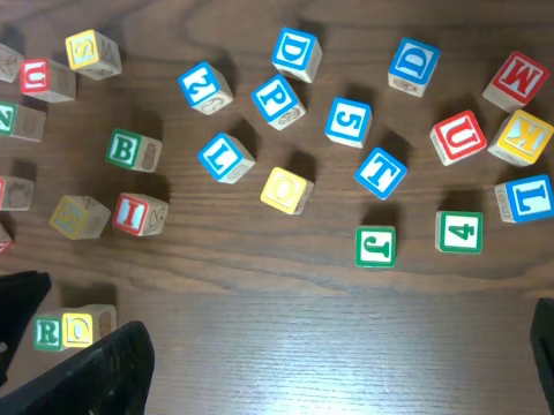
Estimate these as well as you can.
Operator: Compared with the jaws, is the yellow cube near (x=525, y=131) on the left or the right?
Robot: Right
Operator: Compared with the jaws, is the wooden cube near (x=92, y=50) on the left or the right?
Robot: Left
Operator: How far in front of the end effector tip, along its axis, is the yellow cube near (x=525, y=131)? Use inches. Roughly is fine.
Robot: 8 inches
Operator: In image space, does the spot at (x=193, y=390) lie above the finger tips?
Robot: No
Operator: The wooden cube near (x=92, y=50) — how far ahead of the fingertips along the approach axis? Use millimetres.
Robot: 280 millimetres
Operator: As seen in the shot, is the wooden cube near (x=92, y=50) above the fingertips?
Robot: Yes
